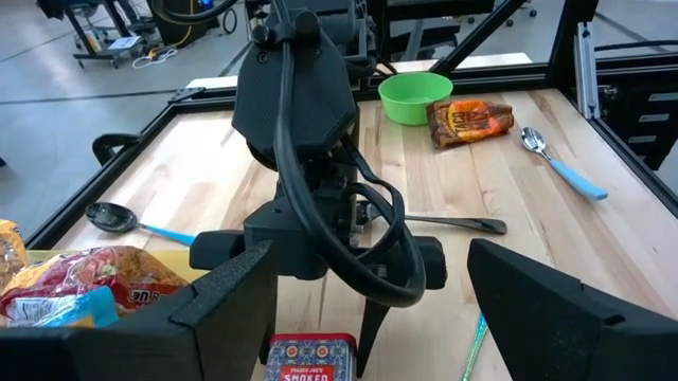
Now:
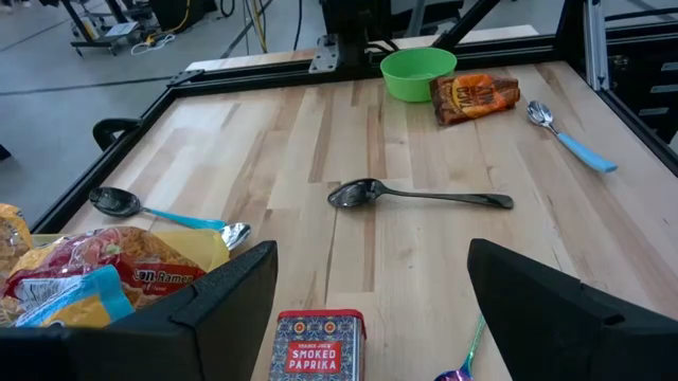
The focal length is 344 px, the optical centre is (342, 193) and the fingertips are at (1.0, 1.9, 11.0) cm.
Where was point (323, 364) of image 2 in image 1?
out of view
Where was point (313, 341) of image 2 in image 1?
[305, 365]
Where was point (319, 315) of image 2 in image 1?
[312, 339]
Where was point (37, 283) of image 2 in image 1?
[30, 302]
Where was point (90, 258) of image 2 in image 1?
[85, 278]
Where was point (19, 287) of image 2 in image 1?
[11, 305]
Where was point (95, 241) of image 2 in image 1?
[91, 261]
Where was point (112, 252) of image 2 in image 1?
[108, 273]
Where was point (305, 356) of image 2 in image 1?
[297, 380]
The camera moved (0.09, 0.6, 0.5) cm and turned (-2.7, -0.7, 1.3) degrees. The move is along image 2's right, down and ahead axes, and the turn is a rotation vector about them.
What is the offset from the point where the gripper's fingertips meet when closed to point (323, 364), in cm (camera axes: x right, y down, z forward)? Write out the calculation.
Same point in image 1: out of view, so can't triangulate
Estimated depth: about 22.5 cm
Right of the camera = (x - centre x) * depth / focal length = (323 - 342) * 22.5 / 344 = -1.2 cm
Down from the camera = (y - centre y) * depth / focal length = (364 - 193) * 22.5 / 344 = 11.2 cm
From the fingertips = (right, down, depth) - fingertips = (-1.2, 11.2, 22.5) - (1.0, 1.9, 11.0) = (-2.2, 9.3, 11.5) cm
Between the fingers? no
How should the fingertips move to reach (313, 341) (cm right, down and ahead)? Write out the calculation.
Same point in image 1: (305, 365)
Lens distortion: small
Without the rotation = (305, 365) rotated by (2.7, 0.7, -1.3) degrees = (314, 346)
Disparity in y = 346 - 341 = 5 px, too small to triangulate
Estimated depth: about 23.7 cm
Right of the camera = (x - centre x) * depth / focal length = (313 - 342) * 23.7 / 344 = -2.0 cm
Down from the camera = (y - centre y) * depth / focal length = (341 - 193) * 23.7 / 344 = 10.2 cm
From the fingertips = (right, down, depth) - fingertips = (-2.0, 10.2, 23.7) - (1.0, 1.9, 11.0) = (-3.0, 8.3, 12.7) cm
Between the fingers? no
